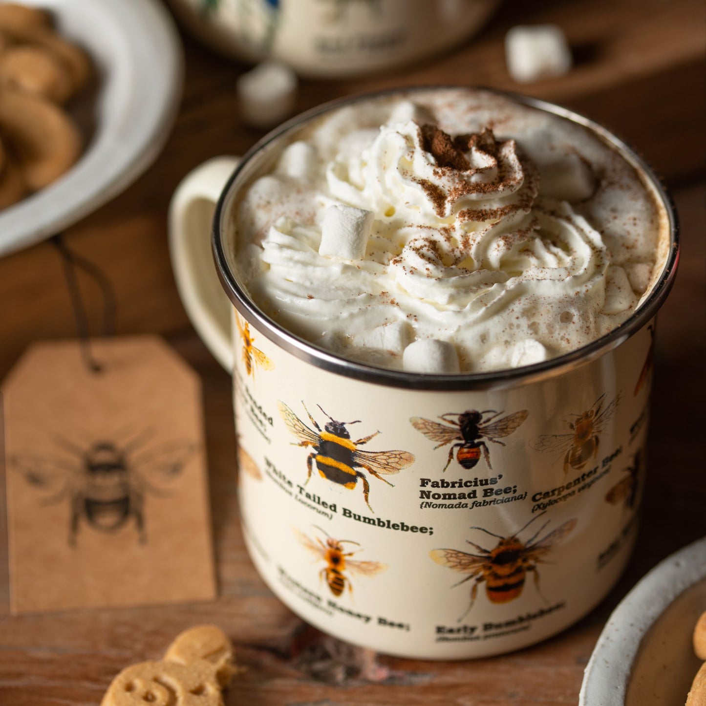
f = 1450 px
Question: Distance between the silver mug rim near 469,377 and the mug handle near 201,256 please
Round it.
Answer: 11 centimeters

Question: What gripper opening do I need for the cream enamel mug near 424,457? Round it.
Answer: 10 centimeters

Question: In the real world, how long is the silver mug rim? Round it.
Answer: 8 centimeters

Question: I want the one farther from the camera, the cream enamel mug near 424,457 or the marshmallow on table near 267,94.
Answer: the marshmallow on table

